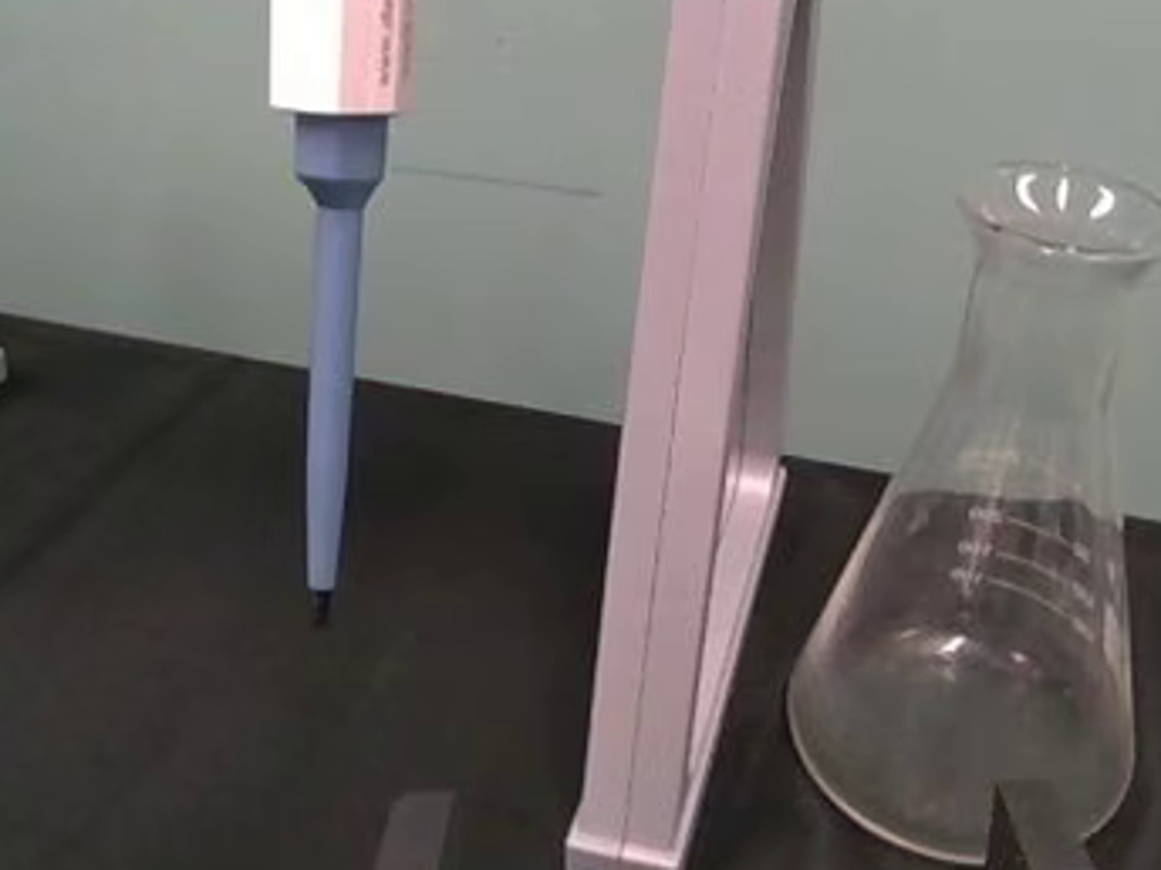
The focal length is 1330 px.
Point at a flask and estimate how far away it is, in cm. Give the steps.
Location: (987, 554)
Endpoints: (951, 862), (999, 172)
Size in the image = sqrt((999 - 951)**2 + (862 - 172)**2) = 692 px
Real size ~ 15.6 cm
Distance = focal length * real size / size in the image = 1330 * 15.6 / 692 = 30.0 cm
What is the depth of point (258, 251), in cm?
80.4
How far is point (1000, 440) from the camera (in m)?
0.272
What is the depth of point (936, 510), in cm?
28.2
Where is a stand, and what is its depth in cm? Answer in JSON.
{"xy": [717, 214], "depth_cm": 25.2}
